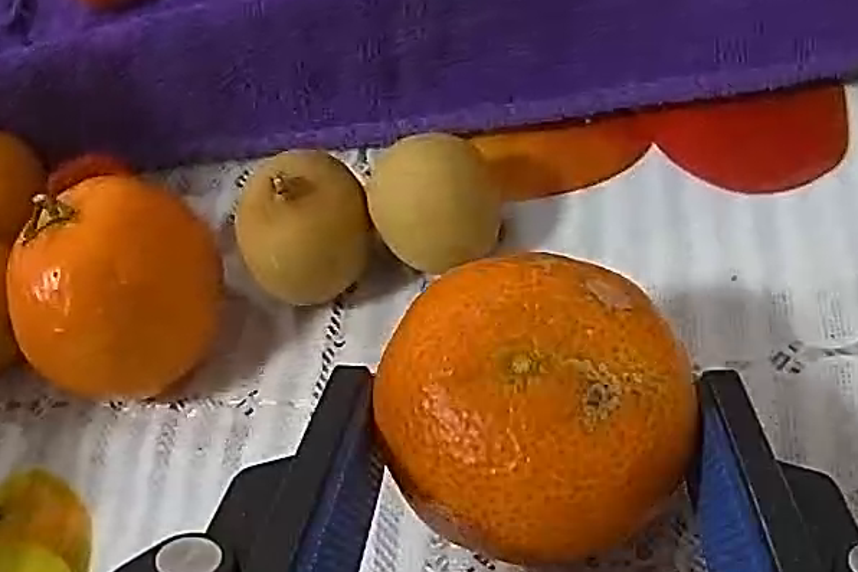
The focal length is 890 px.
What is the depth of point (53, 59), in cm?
18.1
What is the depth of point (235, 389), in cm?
15.5
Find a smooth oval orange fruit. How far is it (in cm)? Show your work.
Position in the image: (537, 418)
Opposite edges: (377, 426), (694, 391)
Size in pixels = sqrt((694 - 377)**2 + (426 - 391)**2) = 319 px
Real size ~ 3.8 cm
Depth = focal length * real size / size in pixels = 890 * 3.8 / 319 = 10.6 cm
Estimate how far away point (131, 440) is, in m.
0.152
